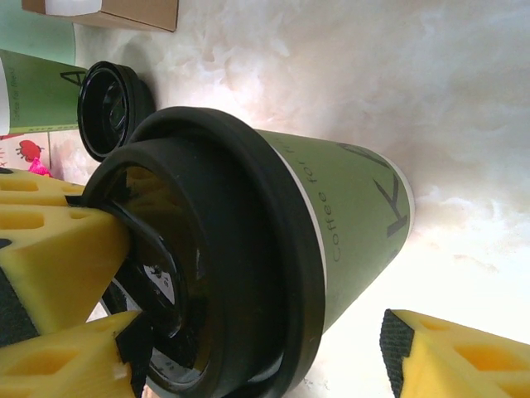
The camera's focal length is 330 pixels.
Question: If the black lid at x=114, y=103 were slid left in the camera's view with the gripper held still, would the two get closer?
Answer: no

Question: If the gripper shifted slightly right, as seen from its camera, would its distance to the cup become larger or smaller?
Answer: larger

